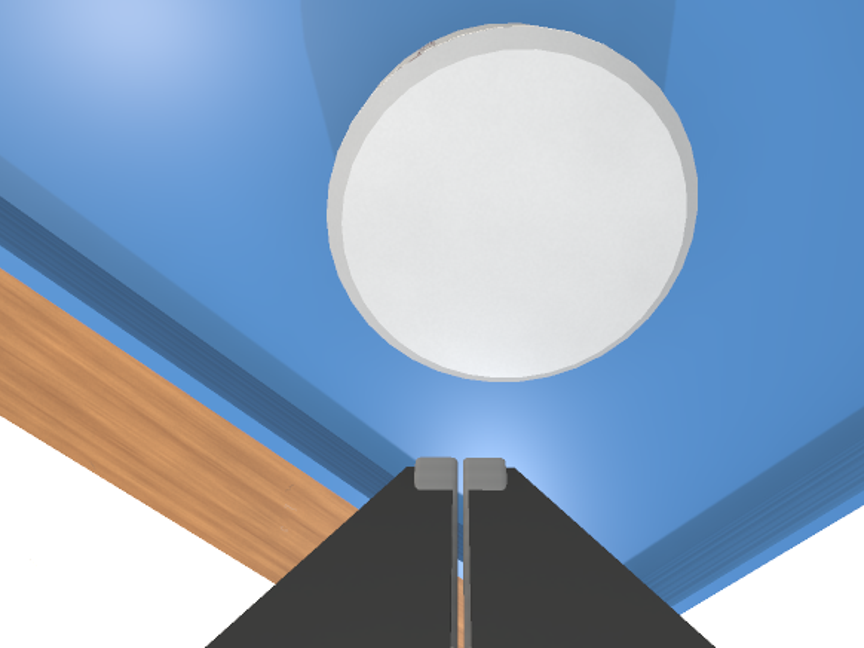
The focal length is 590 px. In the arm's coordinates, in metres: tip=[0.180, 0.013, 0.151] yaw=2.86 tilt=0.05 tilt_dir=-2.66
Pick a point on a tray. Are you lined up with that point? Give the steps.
Tray: at (239, 109)
Spot straight below the gripper: (451, 312)
Gap right in the image ≈ -0.054 m
Gap up in the image ≈ 0.043 m
Image right, in the arm's axes = (cos(yaw), sin(yaw)) = (cos(2.86), sin(2.86)) = (-0.961, 0.278)
Image up, in the arm's axes = (-sin(yaw), cos(yaw)) = (-0.278, -0.961)
Move = gap right × image right + gap up × image up = -0.054 × (-0.961, 0.278) + 0.043 × (-0.278, -0.961) = (0.040, -0.056) m
Target = tip + move = (0.180, 0.013) + (0.040, -0.056) = (0.220, -0.043) m
Distance to move = √(0.040² + (-0.056)²) = 0.069 m
Lined up (within 0.02 m)? 0.069 ≥ 0.02, so no
